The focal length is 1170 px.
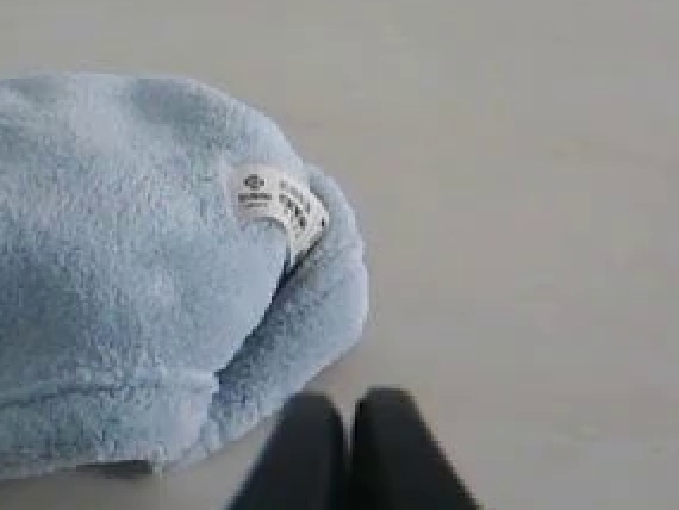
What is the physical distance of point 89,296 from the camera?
1.019 feet

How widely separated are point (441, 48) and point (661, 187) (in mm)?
121

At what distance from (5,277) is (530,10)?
0.307 metres

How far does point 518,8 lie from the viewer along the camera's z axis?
53.5 centimetres

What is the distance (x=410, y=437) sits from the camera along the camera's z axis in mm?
108

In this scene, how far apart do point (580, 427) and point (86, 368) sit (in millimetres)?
141

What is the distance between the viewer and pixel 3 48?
19.12 inches

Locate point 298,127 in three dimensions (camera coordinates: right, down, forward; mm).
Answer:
(-16, -49, 452)

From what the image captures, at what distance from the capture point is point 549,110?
47.1 centimetres

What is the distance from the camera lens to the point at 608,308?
0.383m

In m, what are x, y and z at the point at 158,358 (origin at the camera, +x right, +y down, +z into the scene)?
(-0.048, 0.027, 0.318)

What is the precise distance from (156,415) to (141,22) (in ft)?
0.791

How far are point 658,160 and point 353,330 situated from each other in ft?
0.503

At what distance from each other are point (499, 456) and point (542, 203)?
11.9 cm

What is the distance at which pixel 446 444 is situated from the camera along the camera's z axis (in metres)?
0.338

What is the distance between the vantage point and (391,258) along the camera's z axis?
39.7 centimetres

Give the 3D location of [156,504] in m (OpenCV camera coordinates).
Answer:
(-0.048, 0.065, 0.319)

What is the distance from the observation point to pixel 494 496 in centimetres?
32.5
